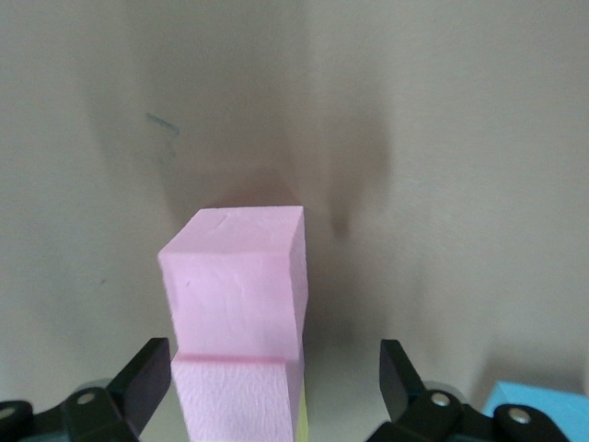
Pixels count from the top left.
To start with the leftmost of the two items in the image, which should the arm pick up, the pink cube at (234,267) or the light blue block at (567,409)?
The pink cube.

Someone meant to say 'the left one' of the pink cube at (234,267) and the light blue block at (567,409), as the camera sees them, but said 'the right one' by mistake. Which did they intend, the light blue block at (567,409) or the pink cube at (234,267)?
The pink cube.

